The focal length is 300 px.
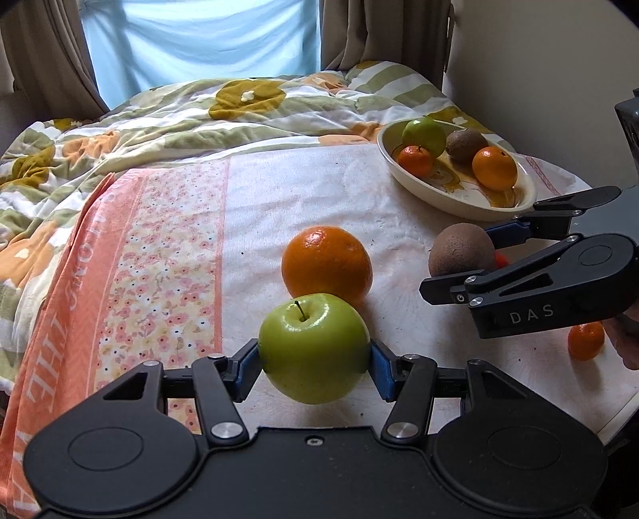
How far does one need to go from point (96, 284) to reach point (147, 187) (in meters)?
0.145

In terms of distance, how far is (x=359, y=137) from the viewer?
2.398ft

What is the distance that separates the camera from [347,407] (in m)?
0.171

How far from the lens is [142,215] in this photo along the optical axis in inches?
11.03

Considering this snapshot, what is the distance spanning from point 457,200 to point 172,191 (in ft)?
0.983

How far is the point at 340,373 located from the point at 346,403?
6.6cm

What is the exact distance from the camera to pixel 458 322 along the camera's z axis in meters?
0.207

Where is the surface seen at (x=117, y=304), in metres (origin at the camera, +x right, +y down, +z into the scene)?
(-0.168, 0.024, 0.213)

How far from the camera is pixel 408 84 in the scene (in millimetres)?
910

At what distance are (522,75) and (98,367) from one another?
52.49 inches

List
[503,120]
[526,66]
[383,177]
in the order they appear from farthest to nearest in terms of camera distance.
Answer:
1. [503,120]
2. [526,66]
3. [383,177]

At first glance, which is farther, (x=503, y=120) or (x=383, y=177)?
(x=503, y=120)

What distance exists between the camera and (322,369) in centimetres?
11.7

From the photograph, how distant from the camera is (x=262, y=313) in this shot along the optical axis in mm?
213

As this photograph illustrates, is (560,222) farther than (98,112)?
No

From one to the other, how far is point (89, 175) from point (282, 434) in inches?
37.96

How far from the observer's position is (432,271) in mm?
193

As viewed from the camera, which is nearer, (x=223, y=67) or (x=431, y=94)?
(x=431, y=94)

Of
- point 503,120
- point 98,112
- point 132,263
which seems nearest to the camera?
point 132,263

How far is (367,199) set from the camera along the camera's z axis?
0.291 meters

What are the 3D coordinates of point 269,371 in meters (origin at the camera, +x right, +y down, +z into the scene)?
(-0.020, 0.041, 0.126)

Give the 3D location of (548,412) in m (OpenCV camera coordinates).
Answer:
(0.062, 0.036, 0.055)

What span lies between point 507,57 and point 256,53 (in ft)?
3.715
